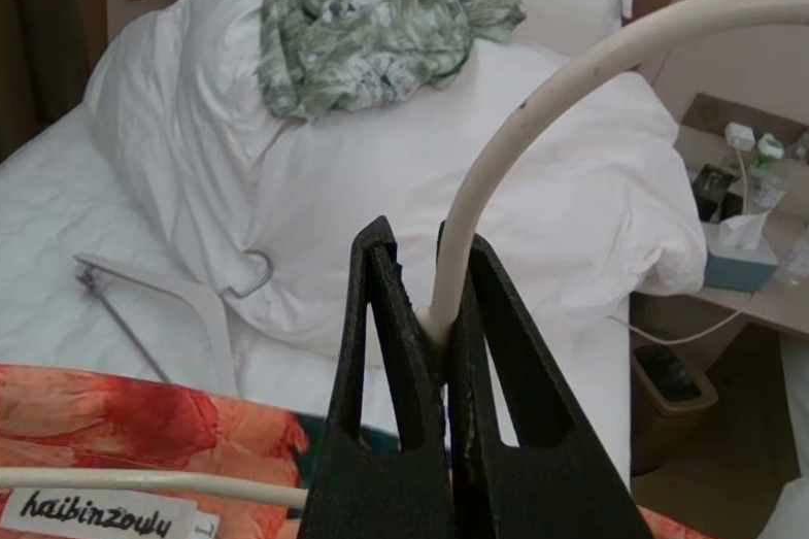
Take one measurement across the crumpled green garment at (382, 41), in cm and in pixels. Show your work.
Actual span ≈ 31.3 cm
Edge pixels: (261, 3), (463, 67)
Span in pixels = √((463 − 261)² + (67 − 3)²) = 212 px
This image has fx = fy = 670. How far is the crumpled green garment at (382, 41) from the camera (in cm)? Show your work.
Distance = focal length × actual span / span in pixels = 670 × 31.3 / 212 = 98.9 cm
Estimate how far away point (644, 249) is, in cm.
108.4
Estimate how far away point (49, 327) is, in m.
0.985
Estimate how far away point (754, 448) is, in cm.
178.7
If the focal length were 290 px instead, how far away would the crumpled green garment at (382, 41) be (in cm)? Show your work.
Distance = focal length × actual span / span in pixels = 290 × 31.3 / 212 = 42.8 cm
